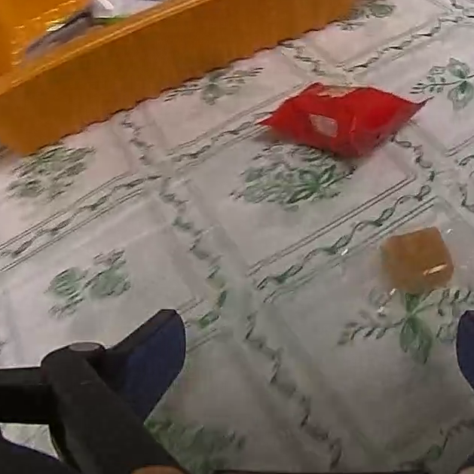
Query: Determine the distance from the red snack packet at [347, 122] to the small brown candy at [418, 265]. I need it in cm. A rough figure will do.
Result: 7
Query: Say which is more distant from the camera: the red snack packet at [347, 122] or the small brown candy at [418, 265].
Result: red snack packet
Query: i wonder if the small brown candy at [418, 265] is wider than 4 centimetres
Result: no
